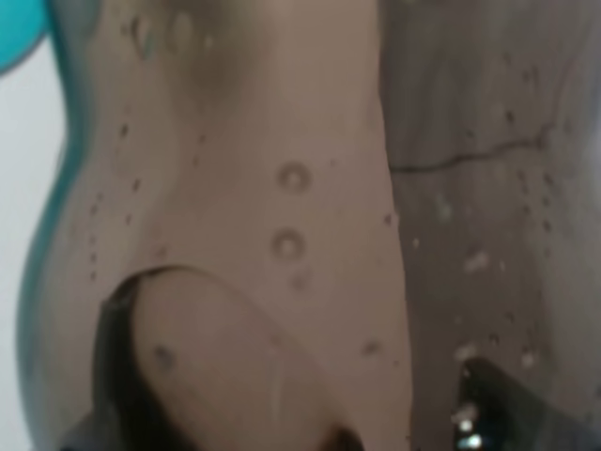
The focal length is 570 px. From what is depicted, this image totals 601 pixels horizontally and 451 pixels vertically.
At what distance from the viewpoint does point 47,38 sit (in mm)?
217

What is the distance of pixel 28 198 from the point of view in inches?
8.25

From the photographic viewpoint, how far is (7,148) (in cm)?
20.6

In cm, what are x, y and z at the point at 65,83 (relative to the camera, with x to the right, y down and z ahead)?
(-9.0, -5.5, 22.0)

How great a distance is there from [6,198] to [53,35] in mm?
64

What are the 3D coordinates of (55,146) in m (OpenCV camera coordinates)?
(-0.093, -0.031, 0.219)

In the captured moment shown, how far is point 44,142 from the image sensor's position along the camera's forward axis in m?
0.216

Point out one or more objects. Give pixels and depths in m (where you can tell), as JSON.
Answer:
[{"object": "bottle", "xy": [282, 187]}, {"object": "teal tumbler", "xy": [18, 33], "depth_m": 0.209}]

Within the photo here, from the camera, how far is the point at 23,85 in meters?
0.212

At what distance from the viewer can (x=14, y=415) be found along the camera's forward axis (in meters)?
0.198

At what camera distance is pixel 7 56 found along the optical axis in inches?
8.12

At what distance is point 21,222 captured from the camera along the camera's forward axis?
206 mm
